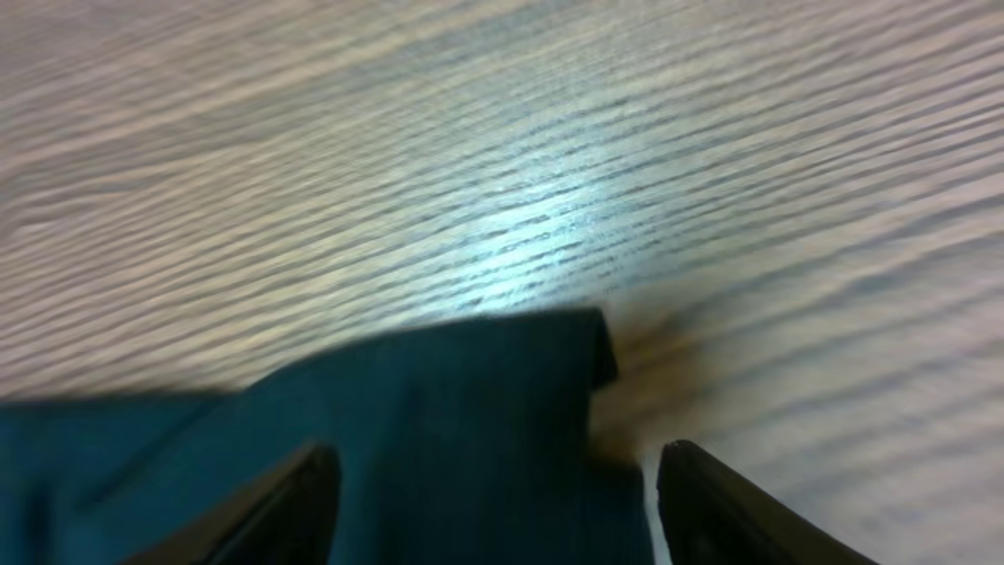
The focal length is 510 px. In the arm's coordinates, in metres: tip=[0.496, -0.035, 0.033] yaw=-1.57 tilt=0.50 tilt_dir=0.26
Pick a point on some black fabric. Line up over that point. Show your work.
Black fabric: at (447, 405)
Spot straight below the gripper: (518, 421)
Gap right in the image ≈ -0.019 m
Gap up in the image ≈ 0.004 m
Image right, in the arm's axes = (cos(yaw), sin(yaw)) = (cos(-1.57), sin(-1.57)) = (0.001, -1.000)
Image up, in the arm's axes = (-sin(yaw), cos(yaw)) = (1.000, 0.001)
Move = gap right · image right + gap up · image up = -0.019 · (0.001, -1.000) + 0.004 · (1.000, 0.001) = (0.004, 0.019) m
Goal = tip + move = (0.496, -0.035) + (0.004, 0.019) = (0.500, -0.016) m
Distance to move = √(0.004² + 0.019²) = 0.019 m
Lined up before the move (within 0.02 m)? 0.019 < 0.02, so yes
